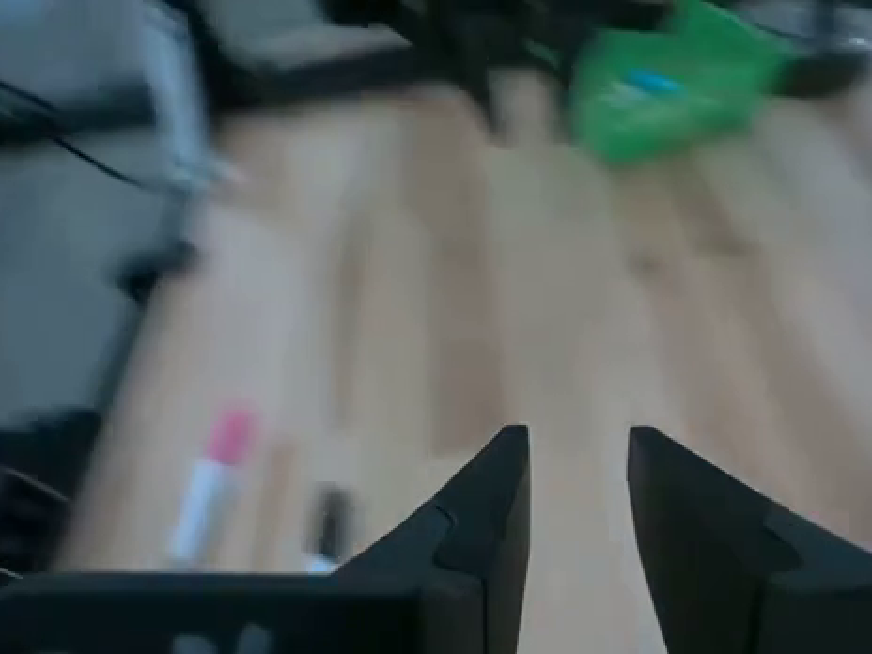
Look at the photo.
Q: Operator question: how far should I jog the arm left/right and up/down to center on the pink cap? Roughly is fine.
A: left: 171mm / down: 118mm
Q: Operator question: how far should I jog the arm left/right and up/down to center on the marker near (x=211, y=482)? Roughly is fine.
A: left: 173mm / down: 126mm
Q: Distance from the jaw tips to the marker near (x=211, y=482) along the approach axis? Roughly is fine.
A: approx. 176mm
